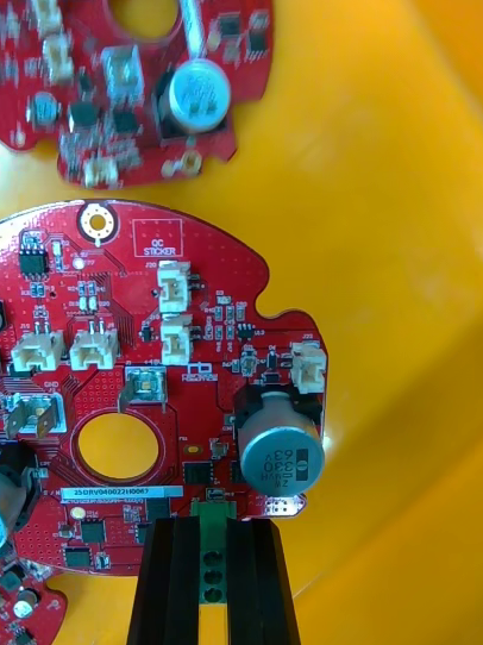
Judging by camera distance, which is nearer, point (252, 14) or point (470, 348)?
point (252, 14)

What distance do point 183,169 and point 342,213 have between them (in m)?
0.055

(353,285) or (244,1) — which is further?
(353,285)

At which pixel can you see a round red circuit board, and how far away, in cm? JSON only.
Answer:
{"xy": [120, 383], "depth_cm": 10.4}

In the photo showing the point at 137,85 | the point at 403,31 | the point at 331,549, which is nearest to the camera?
the point at 137,85

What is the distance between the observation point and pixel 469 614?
0.164m

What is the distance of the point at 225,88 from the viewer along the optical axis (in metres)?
0.115

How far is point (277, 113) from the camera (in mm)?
141

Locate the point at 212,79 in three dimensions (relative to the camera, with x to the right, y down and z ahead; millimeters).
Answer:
(-7, -60, 113)

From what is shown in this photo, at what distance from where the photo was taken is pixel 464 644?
0.160 m

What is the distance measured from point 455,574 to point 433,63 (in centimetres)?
17.6

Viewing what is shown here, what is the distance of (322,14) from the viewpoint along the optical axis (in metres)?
0.136

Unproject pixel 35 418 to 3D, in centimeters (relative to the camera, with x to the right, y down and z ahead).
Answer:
(-4.7, 2.2, 10.4)

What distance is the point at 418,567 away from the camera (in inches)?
7.20

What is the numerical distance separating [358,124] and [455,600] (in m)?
0.166

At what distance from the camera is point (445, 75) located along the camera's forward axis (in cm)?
14.9

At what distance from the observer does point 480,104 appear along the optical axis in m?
0.153

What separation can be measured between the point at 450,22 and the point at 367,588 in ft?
0.655
